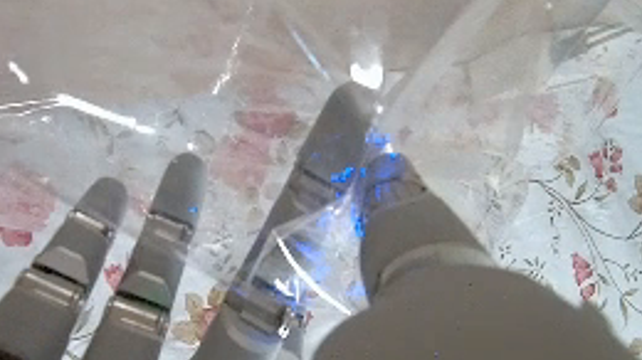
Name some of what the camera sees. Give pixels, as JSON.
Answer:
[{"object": "cling film", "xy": [55, 8]}]

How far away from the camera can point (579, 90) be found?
73.2cm

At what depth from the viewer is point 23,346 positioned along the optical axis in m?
0.101

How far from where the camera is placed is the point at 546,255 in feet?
2.199

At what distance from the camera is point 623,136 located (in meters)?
0.748

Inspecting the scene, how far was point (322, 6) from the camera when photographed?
352 mm

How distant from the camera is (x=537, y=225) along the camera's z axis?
670 mm

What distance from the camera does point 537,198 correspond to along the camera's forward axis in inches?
26.63
